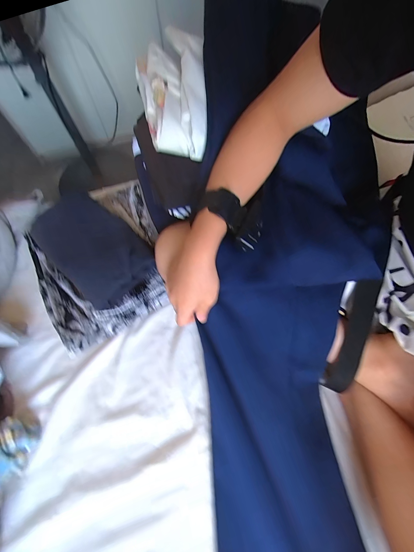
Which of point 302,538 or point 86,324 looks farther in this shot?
point 86,324

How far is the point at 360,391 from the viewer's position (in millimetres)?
366

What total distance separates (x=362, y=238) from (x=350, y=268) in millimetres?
53

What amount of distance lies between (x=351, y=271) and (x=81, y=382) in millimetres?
456

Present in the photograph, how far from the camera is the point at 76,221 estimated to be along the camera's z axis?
439 mm

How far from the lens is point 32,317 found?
0.45 metres

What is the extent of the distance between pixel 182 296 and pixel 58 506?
35.2 centimetres

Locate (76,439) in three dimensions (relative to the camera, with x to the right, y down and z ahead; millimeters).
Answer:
(-205, 256, 370)

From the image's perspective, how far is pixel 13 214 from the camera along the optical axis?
1.655ft

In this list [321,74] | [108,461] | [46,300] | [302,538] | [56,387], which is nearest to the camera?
[321,74]

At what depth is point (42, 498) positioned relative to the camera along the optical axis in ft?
1.11

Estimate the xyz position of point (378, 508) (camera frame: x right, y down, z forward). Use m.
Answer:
(0.230, 0.313, 0.317)

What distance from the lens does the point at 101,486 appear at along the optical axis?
13.60 inches

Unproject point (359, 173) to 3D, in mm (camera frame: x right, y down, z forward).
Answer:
(255, -172, 394)

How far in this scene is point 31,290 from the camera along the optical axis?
0.47 metres

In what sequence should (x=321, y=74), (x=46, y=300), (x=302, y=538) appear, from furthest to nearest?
(x=46, y=300) > (x=302, y=538) > (x=321, y=74)

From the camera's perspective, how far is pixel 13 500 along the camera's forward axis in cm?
33.9

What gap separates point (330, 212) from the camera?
0.35m

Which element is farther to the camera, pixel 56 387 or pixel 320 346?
pixel 56 387

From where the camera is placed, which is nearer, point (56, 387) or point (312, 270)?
point (312, 270)

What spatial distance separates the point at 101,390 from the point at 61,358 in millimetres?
94

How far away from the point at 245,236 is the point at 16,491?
1.617ft

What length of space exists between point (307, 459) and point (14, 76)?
1.29 meters
